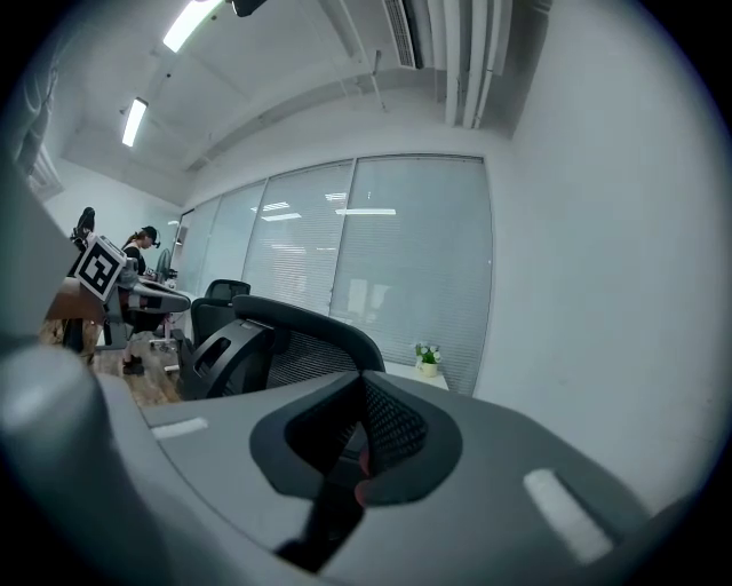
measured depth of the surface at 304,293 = 1315 mm
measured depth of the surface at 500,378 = 824 mm
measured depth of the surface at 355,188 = 1272 mm
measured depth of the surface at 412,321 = 1062 mm
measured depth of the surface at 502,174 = 923 mm
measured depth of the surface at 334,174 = 1350 mm
